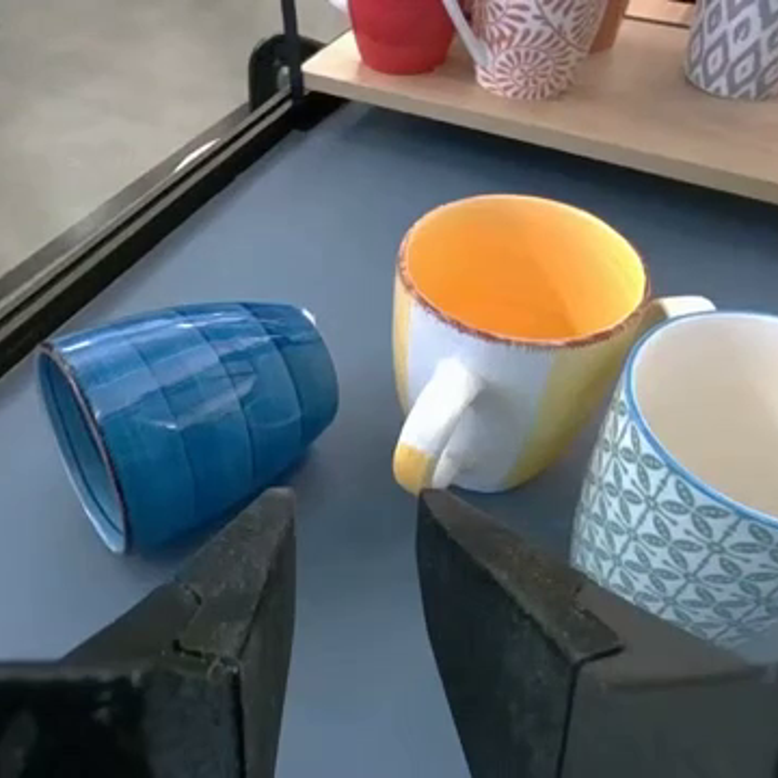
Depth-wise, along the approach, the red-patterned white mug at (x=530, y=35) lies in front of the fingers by 369 mm.
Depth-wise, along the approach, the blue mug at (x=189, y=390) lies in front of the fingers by 131 mm.
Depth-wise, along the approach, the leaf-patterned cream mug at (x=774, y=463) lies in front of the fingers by 118 mm.
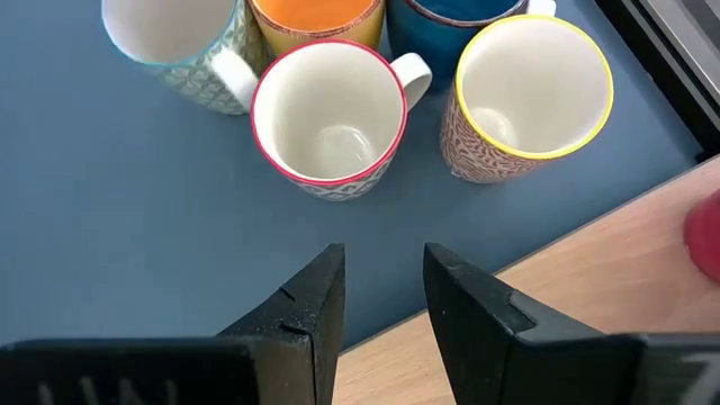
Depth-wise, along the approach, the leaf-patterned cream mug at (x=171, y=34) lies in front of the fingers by 171 mm.
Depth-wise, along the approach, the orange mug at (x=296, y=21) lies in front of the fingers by 160 mm.
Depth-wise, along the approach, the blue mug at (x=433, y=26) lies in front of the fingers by 145 mm.
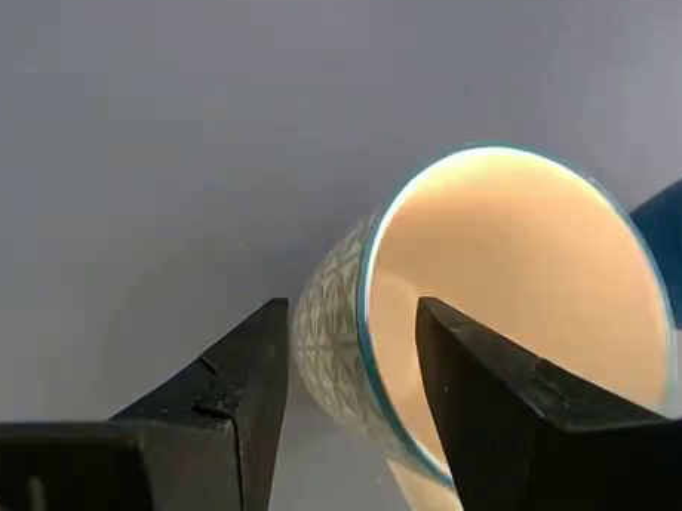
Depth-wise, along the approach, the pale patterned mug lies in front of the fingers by 52 mm.
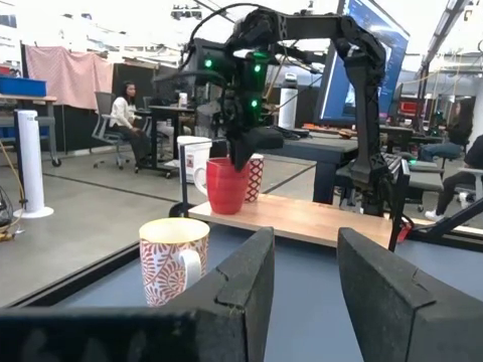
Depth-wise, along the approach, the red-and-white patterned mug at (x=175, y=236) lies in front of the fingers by 244 mm.
